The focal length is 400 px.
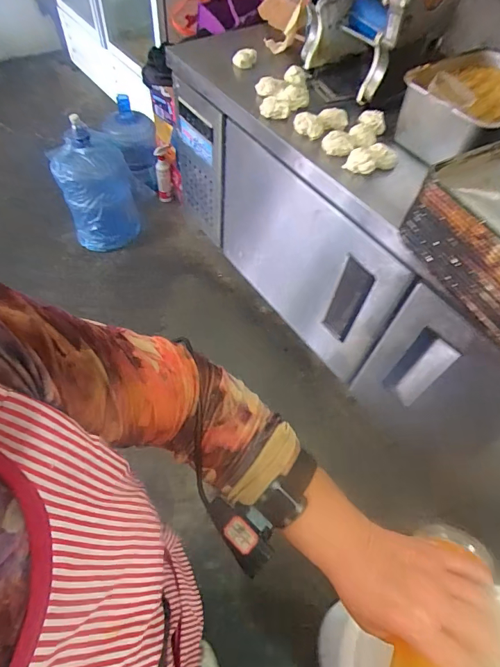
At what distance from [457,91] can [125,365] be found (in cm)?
95.9

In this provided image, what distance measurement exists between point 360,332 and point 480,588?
882mm

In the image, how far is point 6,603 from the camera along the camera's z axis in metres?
0.20

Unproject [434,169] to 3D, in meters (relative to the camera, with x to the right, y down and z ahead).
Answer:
(0.336, -0.299, 0.732)

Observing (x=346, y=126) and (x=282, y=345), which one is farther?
(x=282, y=345)

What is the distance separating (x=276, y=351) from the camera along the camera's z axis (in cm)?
161.7

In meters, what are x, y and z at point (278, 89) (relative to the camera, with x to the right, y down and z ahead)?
(0.076, -0.656, 1.078)

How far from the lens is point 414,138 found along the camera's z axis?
100.2 centimetres

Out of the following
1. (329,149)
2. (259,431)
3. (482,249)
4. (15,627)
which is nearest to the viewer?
(15,627)

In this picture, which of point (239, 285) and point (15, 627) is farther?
point (239, 285)

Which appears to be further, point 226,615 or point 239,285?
point 239,285

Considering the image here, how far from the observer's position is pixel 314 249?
3.950 ft

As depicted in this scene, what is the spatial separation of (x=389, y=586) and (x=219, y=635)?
107.2 centimetres

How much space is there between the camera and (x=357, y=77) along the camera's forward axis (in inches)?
51.99

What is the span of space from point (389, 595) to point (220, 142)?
1257 millimetres

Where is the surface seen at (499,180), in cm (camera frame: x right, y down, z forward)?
(50.0, -30.7, 80.4)

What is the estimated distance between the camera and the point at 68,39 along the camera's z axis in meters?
2.23

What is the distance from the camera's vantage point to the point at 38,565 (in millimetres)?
209

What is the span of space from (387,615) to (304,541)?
80 mm

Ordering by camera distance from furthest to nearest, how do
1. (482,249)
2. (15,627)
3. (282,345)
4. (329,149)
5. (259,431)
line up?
(282,345) > (329,149) > (482,249) > (259,431) > (15,627)

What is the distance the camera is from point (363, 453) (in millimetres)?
1407

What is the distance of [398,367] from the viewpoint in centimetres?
110.8

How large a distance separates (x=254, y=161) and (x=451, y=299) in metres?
0.68
